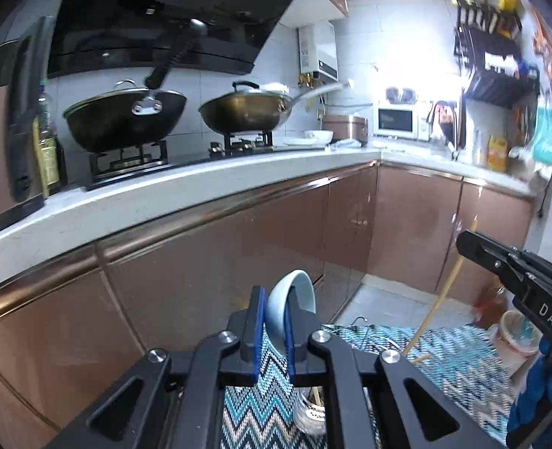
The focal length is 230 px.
Ranking the spot at (325, 81) and the spot at (427, 263) by depth, the farther comes out as the spot at (325, 81).
In this image, the depth of the spot at (114, 374) is roughly 22.2 centimeters.
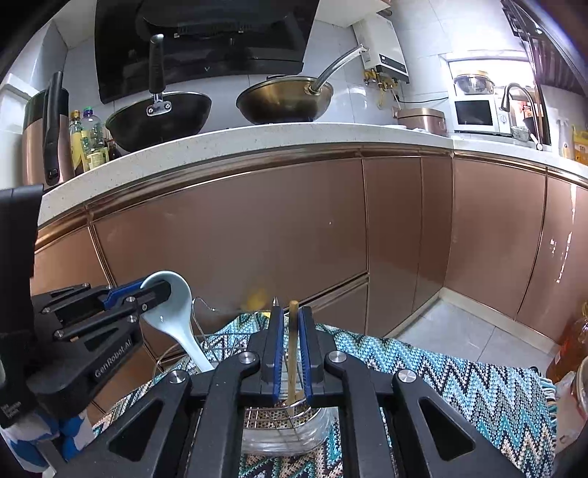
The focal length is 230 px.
Ranking the spot at (152, 289) and the spot at (418, 332) by depth, the farther comes out as the spot at (418, 332).
In this image, the depth of the spot at (319, 191) is roughly 44.7 centimeters.
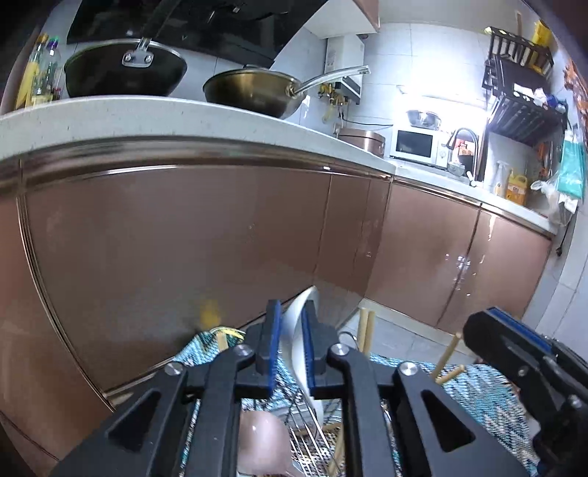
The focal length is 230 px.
Ranking the spot at (189, 354) and the spot at (463, 235) by depth, the farther comes out as the spot at (463, 235).
In this image, the depth of the spot at (441, 256) is roughly 87.0 centimeters.
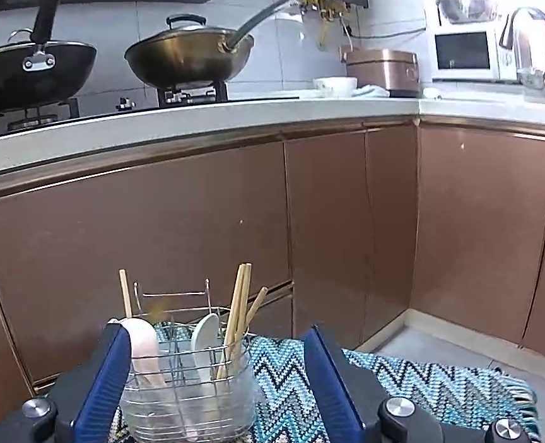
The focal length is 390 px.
Ranking the spot at (351, 272) and the spot at (366, 29) by depth, the farther comes out as the spot at (366, 29).
In this image, the depth of the spot at (67, 385) is roughly 8.2 centimeters.
